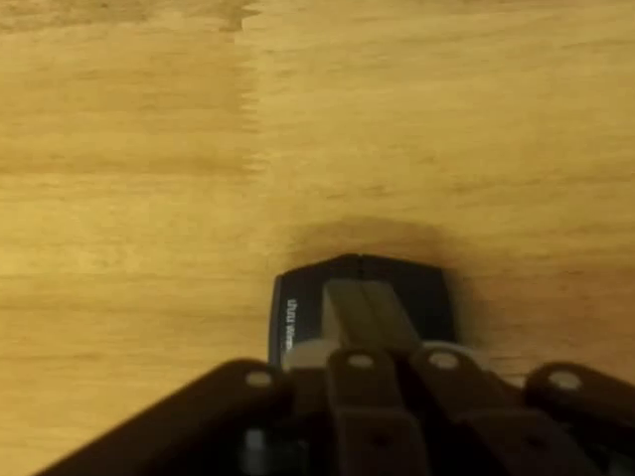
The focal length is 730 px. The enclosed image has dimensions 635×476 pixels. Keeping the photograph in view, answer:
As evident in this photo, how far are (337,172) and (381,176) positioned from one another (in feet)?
0.045

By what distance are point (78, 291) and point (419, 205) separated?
0.121 meters

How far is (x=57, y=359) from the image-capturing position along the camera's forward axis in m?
0.257

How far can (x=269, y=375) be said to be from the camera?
4.77 inches

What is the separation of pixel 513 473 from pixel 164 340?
176 mm

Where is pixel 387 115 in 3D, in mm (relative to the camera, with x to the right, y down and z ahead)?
(21, -38, 230)

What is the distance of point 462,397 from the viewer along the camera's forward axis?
119mm

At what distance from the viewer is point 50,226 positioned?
9.57 inches

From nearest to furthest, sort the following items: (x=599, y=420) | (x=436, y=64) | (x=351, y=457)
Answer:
(x=351, y=457)
(x=599, y=420)
(x=436, y=64)

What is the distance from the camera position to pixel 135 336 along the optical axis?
253 mm

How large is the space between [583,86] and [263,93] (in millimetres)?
94

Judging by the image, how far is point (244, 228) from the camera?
0.790 ft

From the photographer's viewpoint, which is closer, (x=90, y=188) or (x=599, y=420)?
(x=599, y=420)

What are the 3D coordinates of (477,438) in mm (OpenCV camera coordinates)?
(22, 28, 104)

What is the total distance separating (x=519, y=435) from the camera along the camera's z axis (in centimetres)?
10.3

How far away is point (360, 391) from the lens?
0.391ft

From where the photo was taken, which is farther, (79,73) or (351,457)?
(79,73)

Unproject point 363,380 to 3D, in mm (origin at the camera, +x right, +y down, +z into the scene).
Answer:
(7, 24, 123)

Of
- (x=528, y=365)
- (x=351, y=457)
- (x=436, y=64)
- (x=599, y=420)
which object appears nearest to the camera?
(x=351, y=457)

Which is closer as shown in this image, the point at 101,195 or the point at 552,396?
the point at 552,396

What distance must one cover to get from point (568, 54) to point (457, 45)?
0.103 ft

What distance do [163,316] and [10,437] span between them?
0.268ft

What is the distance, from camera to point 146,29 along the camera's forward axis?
22.5 centimetres
